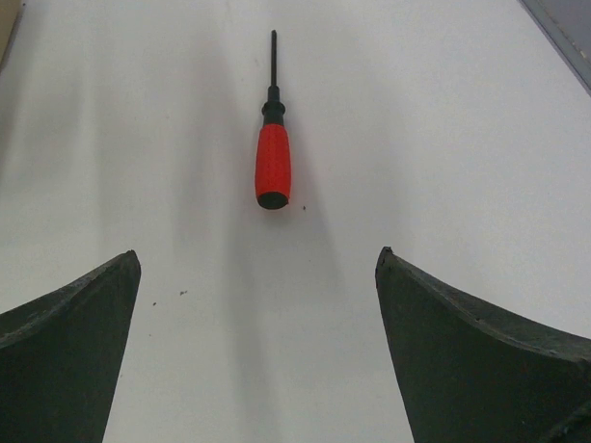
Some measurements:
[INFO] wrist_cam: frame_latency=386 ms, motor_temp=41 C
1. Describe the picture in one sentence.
A screwdriver with a red and black handle lies on a pale surface between two dark gripper fingers.
2. What's the distance from my viewpoint to pixel [203, 409]?
The camera is 8.4 inches from pixel [203, 409].
3. What depth would a depth sensor at the camera report for the screwdriver at [271, 155]?
Somewhere near 10.0 inches.
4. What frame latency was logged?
386 ms
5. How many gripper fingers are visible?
There are two gripper fingers visible.
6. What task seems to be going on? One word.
Grasping
